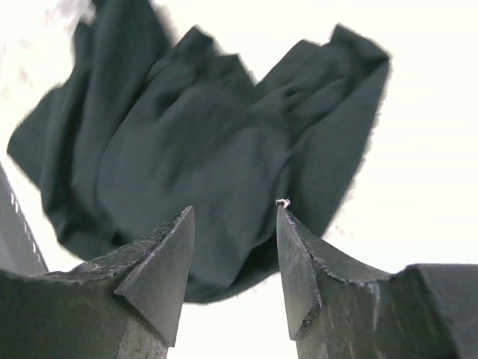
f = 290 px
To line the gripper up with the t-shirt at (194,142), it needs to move 1.3 in left.
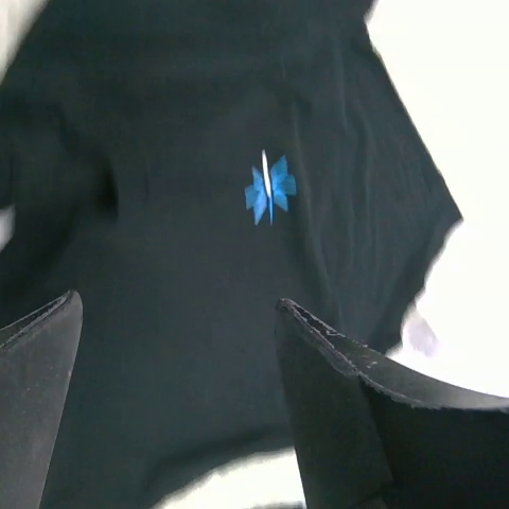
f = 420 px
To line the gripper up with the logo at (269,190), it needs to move 2.8 in right.
